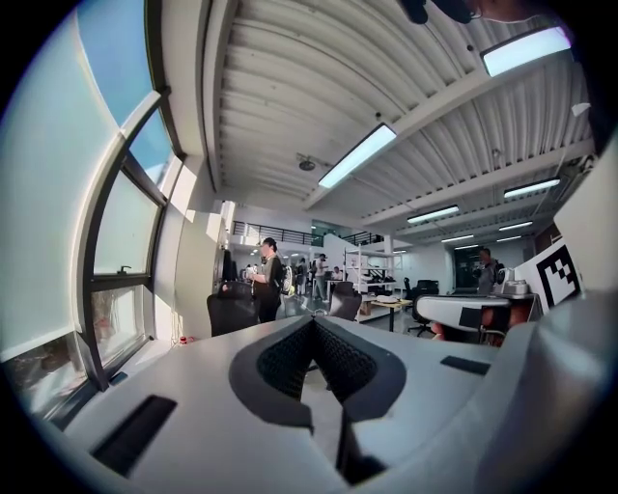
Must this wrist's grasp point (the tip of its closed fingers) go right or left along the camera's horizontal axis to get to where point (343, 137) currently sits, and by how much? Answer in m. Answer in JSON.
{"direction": "right", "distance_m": 0.388}

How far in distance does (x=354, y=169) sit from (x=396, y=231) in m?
3.612

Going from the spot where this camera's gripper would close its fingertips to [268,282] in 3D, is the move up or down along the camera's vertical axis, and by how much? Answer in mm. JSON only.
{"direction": "down", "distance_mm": 399}

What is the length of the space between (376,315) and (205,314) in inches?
140.28

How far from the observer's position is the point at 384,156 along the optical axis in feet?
5.545

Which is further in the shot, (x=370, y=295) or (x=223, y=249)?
(x=370, y=295)

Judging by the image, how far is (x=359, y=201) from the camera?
298.8cm

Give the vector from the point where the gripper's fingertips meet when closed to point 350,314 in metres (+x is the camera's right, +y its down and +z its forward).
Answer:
(0.446, 0.717, 1.424)

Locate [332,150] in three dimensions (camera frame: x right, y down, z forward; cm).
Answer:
(30.1, -125.1, 171.9)

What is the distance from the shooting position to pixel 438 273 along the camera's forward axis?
3988 mm

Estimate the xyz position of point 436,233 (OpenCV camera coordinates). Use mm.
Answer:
(3943, -401, 3705)

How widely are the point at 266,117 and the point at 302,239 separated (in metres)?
3.862

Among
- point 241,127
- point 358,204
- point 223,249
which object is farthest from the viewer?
point 358,204

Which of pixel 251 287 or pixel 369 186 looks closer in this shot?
pixel 251 287

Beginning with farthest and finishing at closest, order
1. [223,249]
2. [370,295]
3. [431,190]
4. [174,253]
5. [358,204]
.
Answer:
[370,295] > [358,204] > [431,190] > [223,249] > [174,253]

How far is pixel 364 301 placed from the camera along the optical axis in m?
3.327

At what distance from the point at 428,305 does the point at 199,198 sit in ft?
7.412

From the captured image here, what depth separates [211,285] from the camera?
4.306ft

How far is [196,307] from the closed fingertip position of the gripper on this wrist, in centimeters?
168.8

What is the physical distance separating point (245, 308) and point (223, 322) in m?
0.243

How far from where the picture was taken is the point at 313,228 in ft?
15.866

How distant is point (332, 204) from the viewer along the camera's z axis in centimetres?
318.6

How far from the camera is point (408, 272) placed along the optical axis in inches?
186.62

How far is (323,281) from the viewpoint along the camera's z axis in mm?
4339

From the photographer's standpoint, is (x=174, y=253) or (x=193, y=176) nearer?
(x=174, y=253)

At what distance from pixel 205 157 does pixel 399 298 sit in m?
3.848

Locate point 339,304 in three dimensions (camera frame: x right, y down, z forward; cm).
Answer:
(37.0, 73.3, 173.8)
